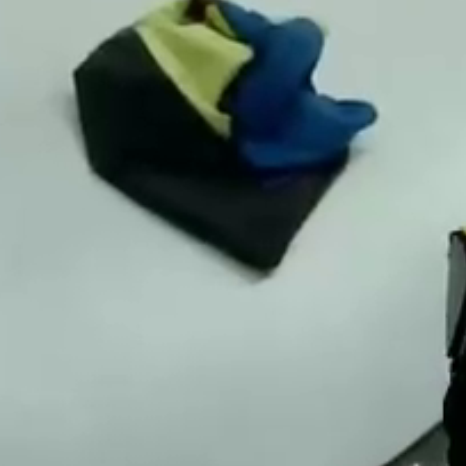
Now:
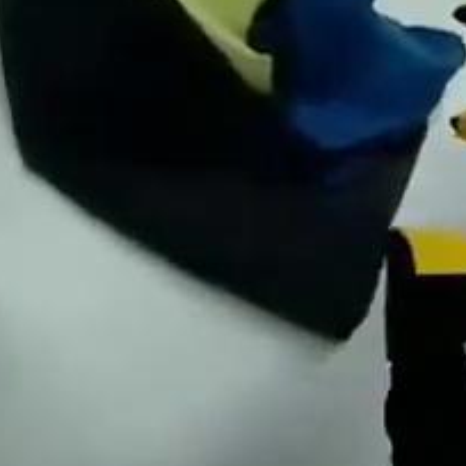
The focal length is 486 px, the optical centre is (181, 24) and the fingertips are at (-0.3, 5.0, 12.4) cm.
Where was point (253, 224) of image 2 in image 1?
[219, 206]
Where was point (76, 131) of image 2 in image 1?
[123, 156]
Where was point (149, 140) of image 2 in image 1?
[163, 161]
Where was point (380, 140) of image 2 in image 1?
[298, 164]
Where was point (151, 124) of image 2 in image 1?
[164, 152]
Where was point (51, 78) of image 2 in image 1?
[110, 128]
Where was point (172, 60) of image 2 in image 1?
[175, 117]
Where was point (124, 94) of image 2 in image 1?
[149, 136]
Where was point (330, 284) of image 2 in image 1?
[263, 239]
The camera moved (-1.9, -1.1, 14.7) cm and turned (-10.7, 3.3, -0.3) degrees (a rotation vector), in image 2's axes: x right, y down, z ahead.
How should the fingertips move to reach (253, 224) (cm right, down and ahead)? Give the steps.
Same point in image 1: (219, 206)
Lens distortion: large, but it mostly cancels out here
Without the rotation = (219, 206) rotated by (10.7, -3.3, 0.3) degrees = (189, 108)
Disparity in y = 108 - 224 = -116 px
Pixels from centre = 108 - 24 = 84 px
Depth = (focal length * move down - pixels from centre * move ahead) / disparity = (486 * (-1.1) - 84 * 14.7) / (-116) = (-534.6 - 1234.8) / (-116) = -1769.4 / (-116) = 15.3 cm
Right of the camera ≈ 2.4 cm
Down from the camera ≈ 6.8 cm
From the fingertips = (right, down, depth) - fingertips = (2.4, 6.8, 15.3) - (-0.3, 5.0, 12.4) = (2.7, 1.8, 2.9) cm
Would the fingertips close on that exact spot? no
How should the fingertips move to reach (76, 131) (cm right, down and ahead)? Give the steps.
Same point in image 1: (123, 156)
Lens distortion: small
Without the rotation = (123, 156) rotated by (10.7, -3.3, 0.3) degrees = (96, 63)
Disparity in y = 63 - 131 = -68 px
Pixels from centre = 63 - 24 = 39 px
Depth = (focal length * move down - pixels from centre * move ahead) / disparity = (486 * (-1.1) - 39 * 14.7) / (-68) = (-534.6 - 573.3) / (-68) = -1107.9 / (-68) = 16.3 cm
Right of the camera = (x - centre x) * depth / focal length = (76 - 181) * 16.3 / 486 = -3.5 cm
Down from the camera = (y - centre y) * depth / focal length = (131 - 24) * 16.3 / 486 = 3.6 cm
From the fingertips = (right, down, depth) - fingertips = (-3.5, 3.6, 16.3) - (-0.3, 5.0, 12.4) = (-3.2, -1.4, 3.9) cm
Would the fingertips close on that exact spot? no
